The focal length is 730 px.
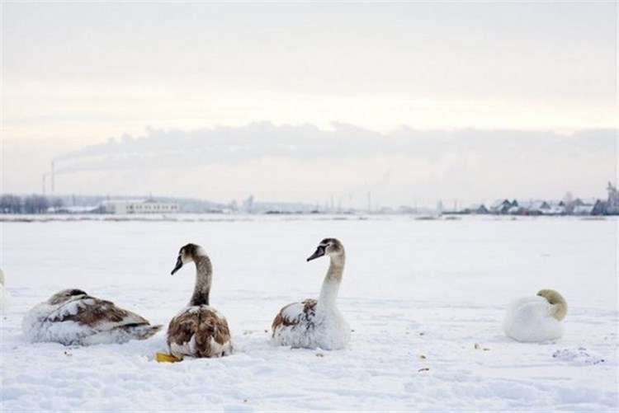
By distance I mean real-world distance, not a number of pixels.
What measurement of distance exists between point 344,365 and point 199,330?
1587mm

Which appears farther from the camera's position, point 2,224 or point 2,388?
point 2,224

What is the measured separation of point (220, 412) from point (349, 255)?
22559mm

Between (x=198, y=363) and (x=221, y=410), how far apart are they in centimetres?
152

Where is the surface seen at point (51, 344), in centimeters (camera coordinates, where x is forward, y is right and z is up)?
(858, -302, -161)

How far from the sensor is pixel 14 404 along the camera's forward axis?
598 centimetres

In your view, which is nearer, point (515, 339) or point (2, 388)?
point (2, 388)

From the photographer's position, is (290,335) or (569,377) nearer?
(569,377)

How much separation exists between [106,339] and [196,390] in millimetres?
2569

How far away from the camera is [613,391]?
639 centimetres

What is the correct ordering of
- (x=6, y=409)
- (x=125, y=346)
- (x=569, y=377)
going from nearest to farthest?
(x=6, y=409)
(x=569, y=377)
(x=125, y=346)

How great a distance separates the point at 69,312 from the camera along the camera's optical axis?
8703 millimetres

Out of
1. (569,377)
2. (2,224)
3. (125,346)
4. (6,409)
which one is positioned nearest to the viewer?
(6,409)

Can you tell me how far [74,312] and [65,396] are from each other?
2.59 m

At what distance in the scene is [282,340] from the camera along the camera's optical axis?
28.0 feet

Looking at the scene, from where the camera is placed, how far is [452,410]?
231 inches

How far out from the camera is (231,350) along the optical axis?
8.09 m

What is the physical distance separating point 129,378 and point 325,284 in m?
2.68

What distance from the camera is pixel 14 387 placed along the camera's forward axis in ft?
20.8

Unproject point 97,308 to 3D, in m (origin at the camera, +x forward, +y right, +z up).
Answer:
(8.72, -2.52, -1.22)

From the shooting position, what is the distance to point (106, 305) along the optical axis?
883 cm

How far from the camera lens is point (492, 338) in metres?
9.42

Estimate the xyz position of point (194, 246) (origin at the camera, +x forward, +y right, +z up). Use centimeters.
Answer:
(923, -145, -50)
